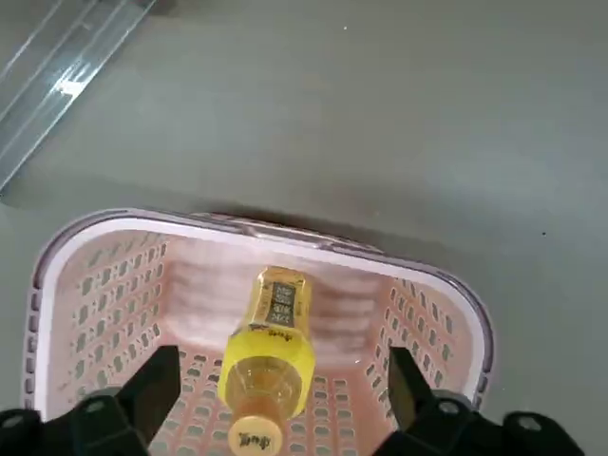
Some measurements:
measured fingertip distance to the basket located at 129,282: 22cm.
